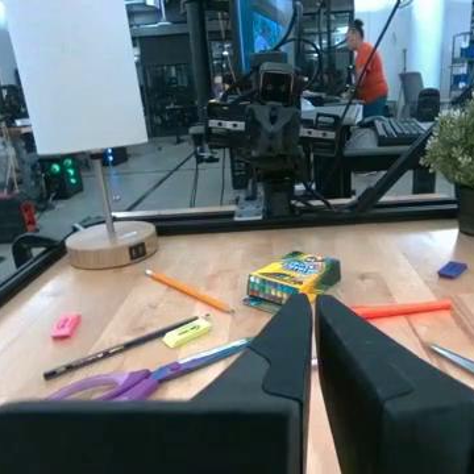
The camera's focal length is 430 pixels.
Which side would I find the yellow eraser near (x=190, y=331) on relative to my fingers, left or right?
left
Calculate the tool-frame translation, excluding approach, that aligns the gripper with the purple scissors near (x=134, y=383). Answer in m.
0.131 to the left / 0.185 down
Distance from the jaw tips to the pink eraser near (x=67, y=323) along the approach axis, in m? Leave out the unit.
0.316
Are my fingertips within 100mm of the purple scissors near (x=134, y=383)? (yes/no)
No.
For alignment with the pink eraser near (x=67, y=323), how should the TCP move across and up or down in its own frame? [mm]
242 to the left / 193 down
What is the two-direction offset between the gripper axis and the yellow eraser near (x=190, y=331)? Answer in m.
0.099 to the left / 0.186 down
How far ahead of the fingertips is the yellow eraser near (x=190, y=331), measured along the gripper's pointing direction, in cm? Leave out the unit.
29.1
